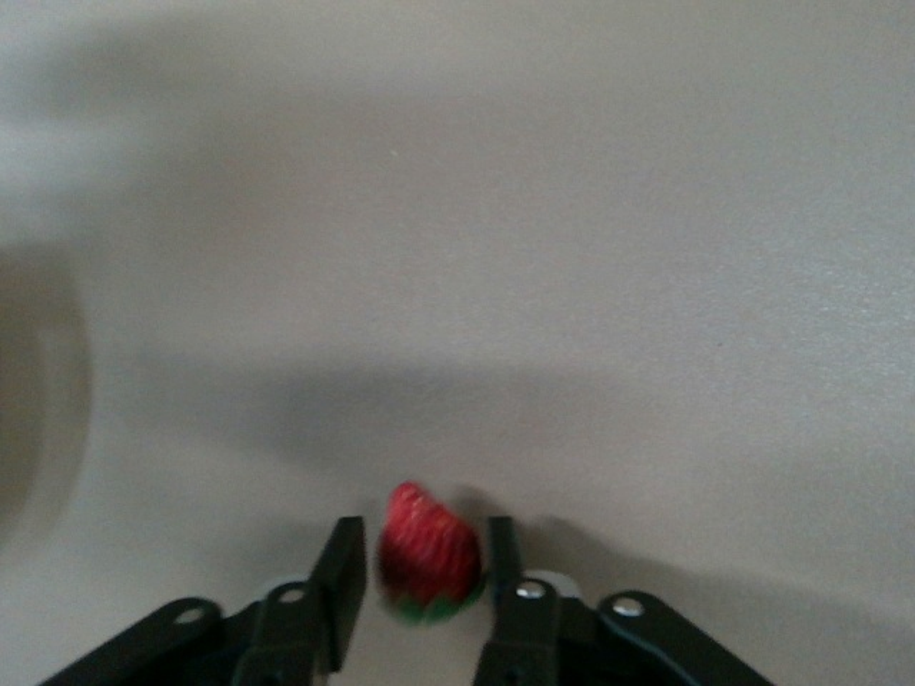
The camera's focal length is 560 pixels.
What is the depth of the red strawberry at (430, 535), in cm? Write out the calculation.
True size ~ 2.8 cm
Edges: (430, 495), (430, 605)
Size in pixels = 605 - 495 = 110 px
Distance = focal length * true size / size in pixels = 560 * 2.8 / 110 = 14.3 cm
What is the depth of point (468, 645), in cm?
17.4
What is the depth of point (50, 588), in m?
0.235
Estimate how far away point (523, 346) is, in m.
0.175
